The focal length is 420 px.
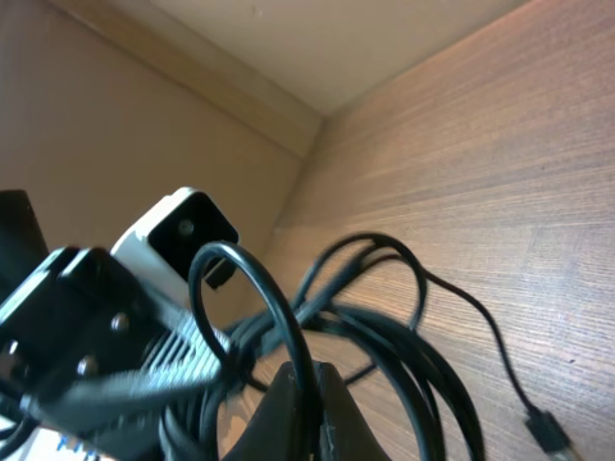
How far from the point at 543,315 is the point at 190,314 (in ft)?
0.789

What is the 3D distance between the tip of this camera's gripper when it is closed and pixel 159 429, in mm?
84

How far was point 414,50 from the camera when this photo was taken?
628 millimetres

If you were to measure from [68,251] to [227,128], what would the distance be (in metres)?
0.702

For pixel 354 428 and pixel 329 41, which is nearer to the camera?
pixel 354 428

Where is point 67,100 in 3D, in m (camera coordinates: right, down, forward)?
(-0.441, -0.239, 0.760)

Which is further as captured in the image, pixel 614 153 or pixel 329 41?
pixel 329 41

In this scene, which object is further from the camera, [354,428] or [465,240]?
[465,240]

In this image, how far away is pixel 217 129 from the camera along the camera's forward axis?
848mm

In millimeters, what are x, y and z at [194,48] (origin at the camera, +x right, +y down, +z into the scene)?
(-226, -364, 825)

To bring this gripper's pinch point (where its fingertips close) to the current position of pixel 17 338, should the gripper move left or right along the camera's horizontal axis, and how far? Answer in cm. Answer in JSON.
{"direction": "left", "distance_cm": 11.7}

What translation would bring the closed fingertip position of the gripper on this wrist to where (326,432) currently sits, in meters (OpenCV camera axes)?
(0.003, -0.004, -0.032)

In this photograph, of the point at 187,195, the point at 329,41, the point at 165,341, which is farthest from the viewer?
the point at 329,41

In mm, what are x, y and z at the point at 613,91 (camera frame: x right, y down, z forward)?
(234, -106, 313)

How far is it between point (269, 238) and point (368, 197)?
0.349m

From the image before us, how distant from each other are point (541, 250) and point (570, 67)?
0.583ft

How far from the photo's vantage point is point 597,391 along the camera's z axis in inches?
9.22

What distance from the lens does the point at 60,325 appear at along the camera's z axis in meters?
0.175

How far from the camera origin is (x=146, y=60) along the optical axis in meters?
0.801

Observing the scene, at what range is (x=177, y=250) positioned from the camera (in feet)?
0.734

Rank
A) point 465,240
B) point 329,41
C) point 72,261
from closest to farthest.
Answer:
point 72,261, point 465,240, point 329,41

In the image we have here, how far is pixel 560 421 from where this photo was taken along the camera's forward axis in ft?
0.799

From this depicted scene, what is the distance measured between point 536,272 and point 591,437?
113 mm

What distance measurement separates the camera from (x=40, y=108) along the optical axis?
748 mm

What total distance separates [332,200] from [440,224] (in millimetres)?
285

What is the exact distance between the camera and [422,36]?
23.50 inches

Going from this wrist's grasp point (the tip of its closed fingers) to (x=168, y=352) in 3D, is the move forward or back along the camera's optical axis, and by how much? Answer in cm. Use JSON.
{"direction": "forward", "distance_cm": 6.1}
